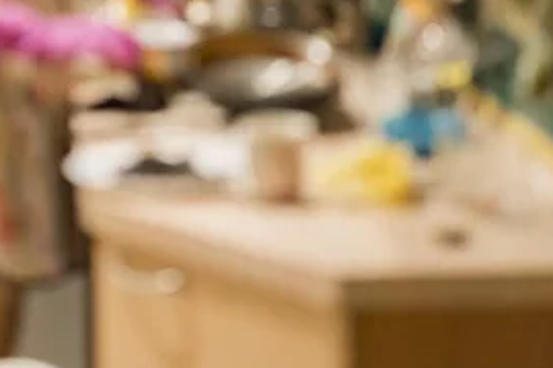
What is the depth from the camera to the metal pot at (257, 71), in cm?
258.8
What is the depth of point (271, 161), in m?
1.995
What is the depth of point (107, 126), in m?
2.451
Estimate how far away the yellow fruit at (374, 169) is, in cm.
202.7
